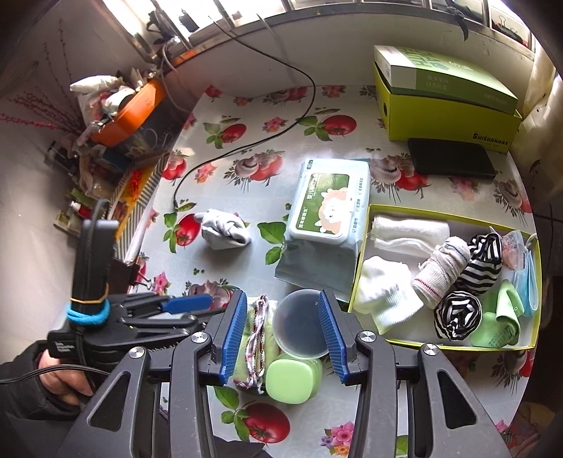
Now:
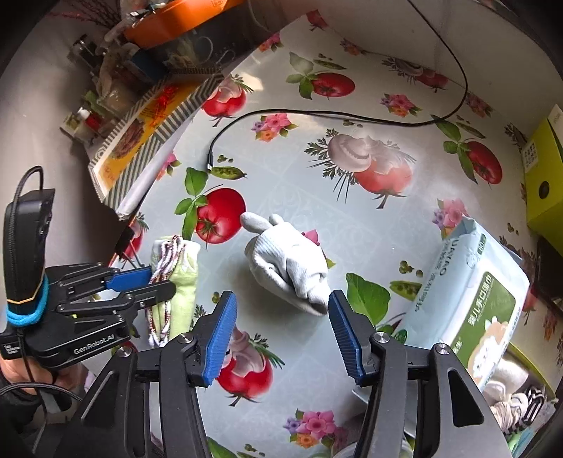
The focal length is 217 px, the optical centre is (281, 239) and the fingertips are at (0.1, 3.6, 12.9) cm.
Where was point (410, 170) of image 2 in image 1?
[281, 159]
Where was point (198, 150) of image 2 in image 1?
[168, 202]
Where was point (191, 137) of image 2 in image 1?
[161, 196]
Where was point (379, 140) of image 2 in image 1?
[262, 152]
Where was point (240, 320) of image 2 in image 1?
[209, 277]
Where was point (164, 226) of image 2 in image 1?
[158, 252]
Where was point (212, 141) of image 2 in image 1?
[174, 194]
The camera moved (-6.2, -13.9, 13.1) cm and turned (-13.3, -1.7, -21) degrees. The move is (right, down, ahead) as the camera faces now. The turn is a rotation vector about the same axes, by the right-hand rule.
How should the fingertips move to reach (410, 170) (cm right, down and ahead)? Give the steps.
In image 1: (281, 159)
Lens distortion: too large to triangulate
Estimated depth ≈ 19.9 cm
Right of the camera ≈ 14.1 cm
Down from the camera ≈ -7.6 cm
Offset = (right, down, depth) - fingertips = (14.1, -7.6, 19.9) - (0.1, 3.6, 12.9) = (14.0, -11.2, 7.0) cm
Between the fingers? no
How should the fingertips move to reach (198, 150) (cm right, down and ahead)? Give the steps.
In image 1: (168, 202)
Lens distortion: too large to triangulate
Estimated depth ≈ 27.4 cm
Right of the camera ≈ -11.7 cm
Down from the camera ≈ -12.6 cm
Offset = (right, down, depth) - fingertips = (-11.7, -12.6, 27.4) - (0.1, 3.6, 12.9) = (-11.8, -16.2, 14.5) cm
Between the fingers? no
